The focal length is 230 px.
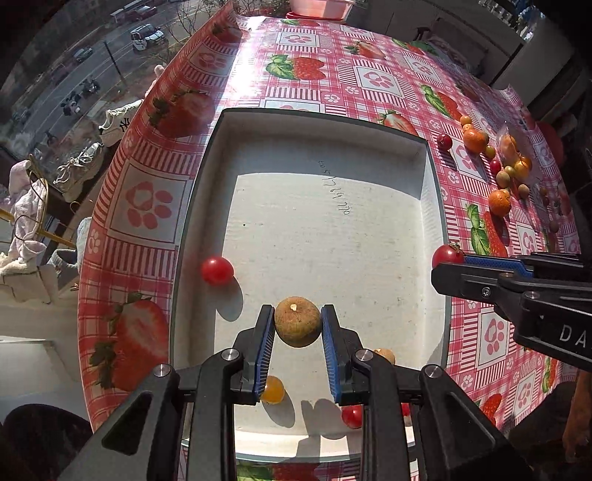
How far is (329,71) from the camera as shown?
25.4 cm

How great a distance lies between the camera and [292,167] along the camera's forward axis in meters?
0.200

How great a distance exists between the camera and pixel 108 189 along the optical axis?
4.99 inches

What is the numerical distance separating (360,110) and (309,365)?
282mm

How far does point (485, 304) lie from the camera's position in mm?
192

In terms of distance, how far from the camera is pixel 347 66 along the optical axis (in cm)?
26.4

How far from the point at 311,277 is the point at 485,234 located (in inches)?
8.99

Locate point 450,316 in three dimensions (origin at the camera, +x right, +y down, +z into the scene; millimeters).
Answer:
(123, 51, 150)

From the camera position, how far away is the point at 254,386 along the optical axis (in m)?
0.067

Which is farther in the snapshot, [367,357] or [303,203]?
[303,203]

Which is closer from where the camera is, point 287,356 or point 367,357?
point 367,357

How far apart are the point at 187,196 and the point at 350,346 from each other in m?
0.183

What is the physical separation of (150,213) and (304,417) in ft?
0.718

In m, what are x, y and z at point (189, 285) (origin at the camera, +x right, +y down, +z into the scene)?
(-0.083, 0.025, 0.159)

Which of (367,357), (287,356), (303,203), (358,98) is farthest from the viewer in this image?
(358,98)

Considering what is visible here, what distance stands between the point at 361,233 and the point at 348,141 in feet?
0.320

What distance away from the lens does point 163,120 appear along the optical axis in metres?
0.179

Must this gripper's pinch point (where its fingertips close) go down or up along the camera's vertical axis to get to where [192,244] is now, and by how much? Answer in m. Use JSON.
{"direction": "up", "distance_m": 0.041}

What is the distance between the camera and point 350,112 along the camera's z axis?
9.15 inches

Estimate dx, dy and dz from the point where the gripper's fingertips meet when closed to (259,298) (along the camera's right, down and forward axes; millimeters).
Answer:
(-29, 0, 41)

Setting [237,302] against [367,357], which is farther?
[237,302]

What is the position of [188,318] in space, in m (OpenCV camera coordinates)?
(-0.084, 0.050, 0.157)

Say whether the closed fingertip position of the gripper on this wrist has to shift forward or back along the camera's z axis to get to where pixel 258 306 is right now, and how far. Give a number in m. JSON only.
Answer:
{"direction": "forward", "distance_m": 0.040}

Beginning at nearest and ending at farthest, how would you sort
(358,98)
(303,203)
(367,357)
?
1. (367,357)
2. (303,203)
3. (358,98)

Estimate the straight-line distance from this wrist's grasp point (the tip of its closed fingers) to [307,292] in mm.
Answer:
46

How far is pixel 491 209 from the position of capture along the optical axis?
218 millimetres

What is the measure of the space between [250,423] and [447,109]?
19.39 inches
